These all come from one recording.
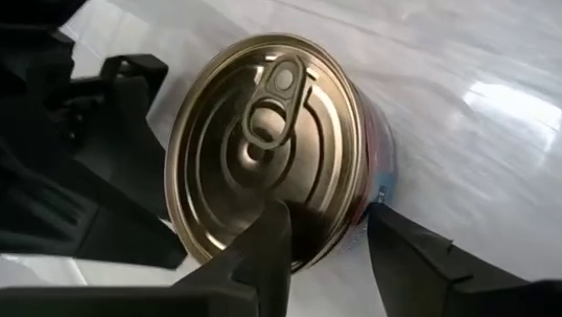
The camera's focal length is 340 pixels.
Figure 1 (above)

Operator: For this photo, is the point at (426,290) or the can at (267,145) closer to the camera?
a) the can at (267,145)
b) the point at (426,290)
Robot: b)
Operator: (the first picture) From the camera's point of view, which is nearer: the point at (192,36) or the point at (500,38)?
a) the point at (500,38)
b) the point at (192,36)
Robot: a)
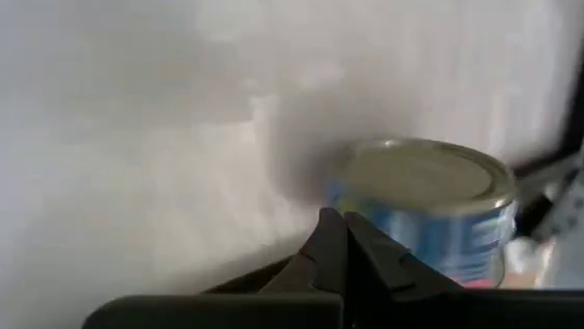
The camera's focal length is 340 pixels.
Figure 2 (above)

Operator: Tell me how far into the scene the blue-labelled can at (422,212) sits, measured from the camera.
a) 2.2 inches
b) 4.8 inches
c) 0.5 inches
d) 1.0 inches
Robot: b)
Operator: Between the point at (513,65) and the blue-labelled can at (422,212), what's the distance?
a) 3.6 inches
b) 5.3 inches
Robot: b)
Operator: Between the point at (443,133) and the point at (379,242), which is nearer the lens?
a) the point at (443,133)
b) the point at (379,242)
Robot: b)
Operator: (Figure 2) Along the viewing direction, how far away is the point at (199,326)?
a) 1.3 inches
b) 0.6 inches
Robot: a)
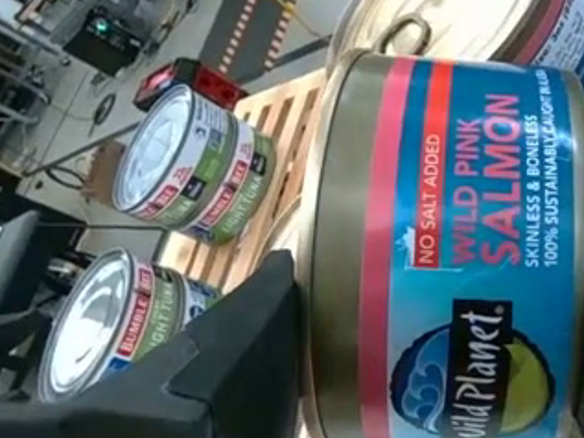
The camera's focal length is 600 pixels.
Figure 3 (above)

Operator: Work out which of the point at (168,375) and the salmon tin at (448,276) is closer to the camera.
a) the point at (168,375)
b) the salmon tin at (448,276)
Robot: a)
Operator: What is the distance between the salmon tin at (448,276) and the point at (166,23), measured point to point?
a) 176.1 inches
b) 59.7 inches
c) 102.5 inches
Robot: a)
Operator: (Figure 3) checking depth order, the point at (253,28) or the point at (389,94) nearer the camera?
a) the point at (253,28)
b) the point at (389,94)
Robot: b)
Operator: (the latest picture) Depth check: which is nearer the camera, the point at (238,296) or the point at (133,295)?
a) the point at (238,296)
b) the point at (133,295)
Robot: a)
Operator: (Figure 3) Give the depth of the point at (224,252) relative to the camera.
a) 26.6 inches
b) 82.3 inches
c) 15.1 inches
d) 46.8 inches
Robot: c)
